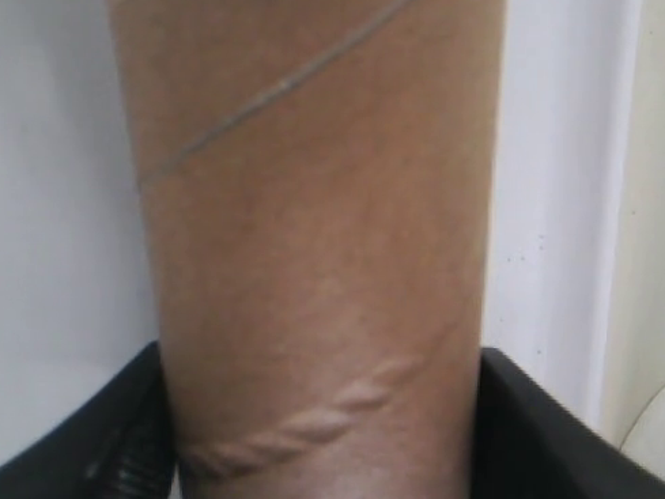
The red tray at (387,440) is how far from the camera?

This photo doesn't show any red tray.

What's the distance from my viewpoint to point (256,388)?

8.4 centimetres

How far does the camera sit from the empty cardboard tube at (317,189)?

7.4 centimetres

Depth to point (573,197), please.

19.2 centimetres

